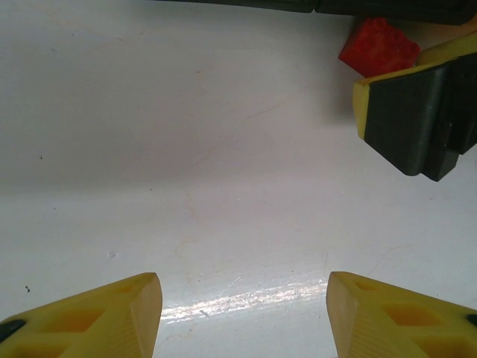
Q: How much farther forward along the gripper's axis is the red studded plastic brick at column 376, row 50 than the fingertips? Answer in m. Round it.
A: 0.16 m
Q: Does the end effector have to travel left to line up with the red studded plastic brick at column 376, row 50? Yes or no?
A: no
